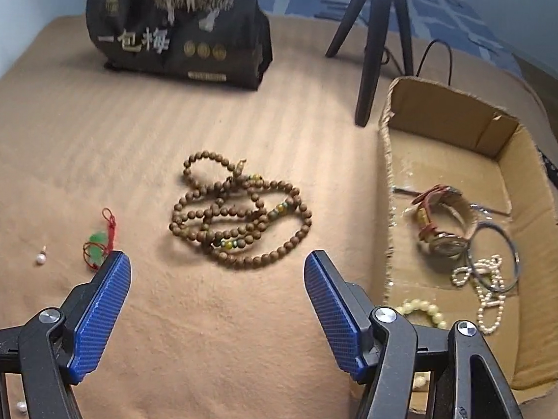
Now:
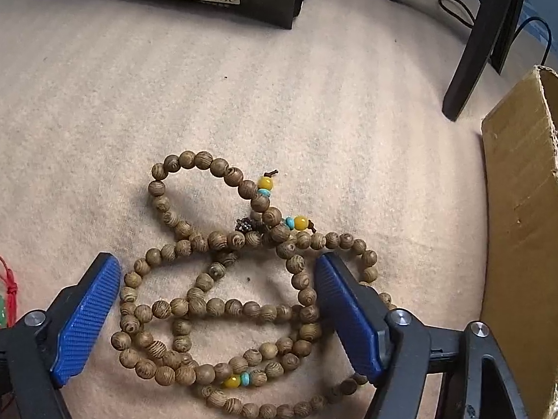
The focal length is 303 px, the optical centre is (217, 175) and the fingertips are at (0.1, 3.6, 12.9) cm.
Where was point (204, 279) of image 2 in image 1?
[214, 205]
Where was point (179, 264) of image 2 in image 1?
[201, 200]
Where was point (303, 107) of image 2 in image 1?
[260, 131]
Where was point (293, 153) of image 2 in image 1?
[255, 151]
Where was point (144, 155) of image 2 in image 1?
[182, 158]
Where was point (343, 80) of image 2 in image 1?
[283, 115]
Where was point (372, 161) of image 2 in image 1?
[297, 151]
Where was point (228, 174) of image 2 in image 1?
[222, 161]
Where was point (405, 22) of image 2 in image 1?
[333, 72]
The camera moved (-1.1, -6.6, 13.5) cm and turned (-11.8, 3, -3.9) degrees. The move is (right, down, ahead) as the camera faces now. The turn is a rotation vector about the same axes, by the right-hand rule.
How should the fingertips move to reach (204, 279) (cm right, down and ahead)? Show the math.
In image 1: (214, 205)
Lens distortion: small
With the camera's turn undone = (214, 205) rotated by (11.8, -3, 3.9) degrees = (198, 142)
Parallax in y = 142 − 279 = -137 px
Pixels from centre = 142 − 175 = -33 px
Depth = (focal length × move down − pixels from centre × move ahead) ÷ parallax = (303 × (-6.6) − (-33) × 13.5) ÷ (-137) = (-1999.8 − (-445.5)) ÷ (-137) = -1554.3 ÷ (-137) = 11.3 cm
Right of the camera ≈ -0.5 cm
Down from the camera ≈ 4.1 cm
From the fingertips = (right, down, depth) − fingertips = (-0.5, 4.1, 11.3) − (0.1, 3.6, 12.9) = (-0.6, 0.5, -1.6) cm
Between the fingers? yes
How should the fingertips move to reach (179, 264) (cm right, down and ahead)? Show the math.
In image 1: (201, 200)
Lens distortion: small
With the camera's turn undone = (201, 200) rotated by (11.8, -3, 3.9) degrees = (185, 136)
Parallax in y = 136 − 264 = -128 px
Pixels from centre = 136 − 175 = -39 px
Depth = (focal length × move down − pixels from centre × move ahead) ÷ parallax = (303 × (-6.6) − (-39) × 13.5) ÷ (-128) = (-1999.8 − (-526.5)) ÷ (-128) = -1473.3 ÷ (-128) = 11.5 cm
Right of the camera = (x − centre x) × depth ÷ focal length = (179 − 217) × 11.5 ÷ 303 = -1.4 cm
Down from the camera = (y − centre y) × depth ÷ focal length = (264 − 175) × 11.5 ÷ 303 = 3.4 cm
From the fingertips = (right, down, depth) − fingertips = (-1.4, 3.4, 11.5) − (0.1, 3.6, 12.9) = (-1.5, -0.2, -1.4) cm
Between the fingers? yes
